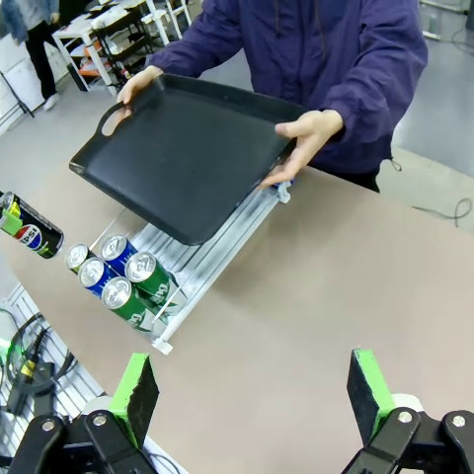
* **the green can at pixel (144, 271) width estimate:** 0.048 m
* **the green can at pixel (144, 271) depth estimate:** 0.500 m
